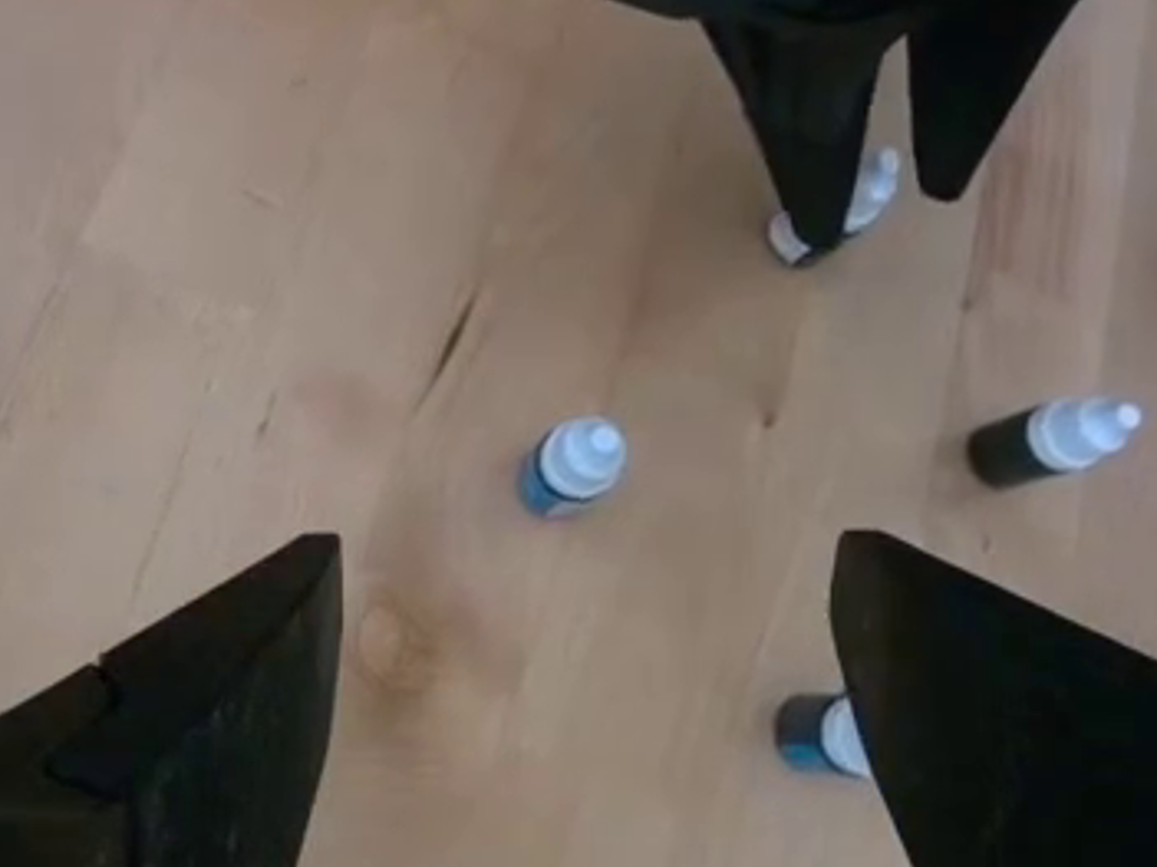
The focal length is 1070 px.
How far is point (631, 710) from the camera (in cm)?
26.3
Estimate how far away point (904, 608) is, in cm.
8.5
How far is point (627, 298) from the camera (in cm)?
29.1
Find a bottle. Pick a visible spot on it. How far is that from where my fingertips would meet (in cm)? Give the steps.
Where the fingertips would meet: pixel (557, 580), depth ≈ 11.0 cm
Bottle: pixel (1066, 433), depth ≈ 26.5 cm
Ahead = object depth - fingertip depth = 26.5 - 11.0 = 15.5 cm
Right of the fingertips ≈ 14.2 cm
Down from the fingertips ≈ -0.9 cm
Straight-line distance = √(ahead² + right² + down²) = √(15.5² + 14.2² + (-0.9)²) = 21.0 cm
